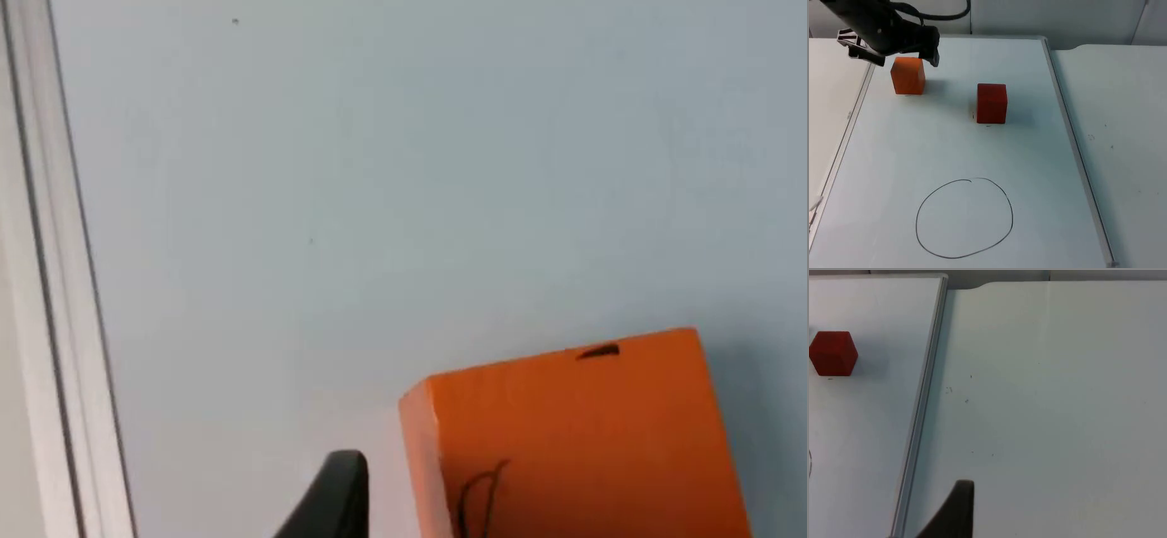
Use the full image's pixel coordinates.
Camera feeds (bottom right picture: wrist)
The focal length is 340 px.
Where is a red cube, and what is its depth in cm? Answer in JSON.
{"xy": [833, 353], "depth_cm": 50.3}
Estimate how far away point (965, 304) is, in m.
0.677
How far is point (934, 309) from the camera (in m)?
0.650
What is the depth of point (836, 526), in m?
0.387
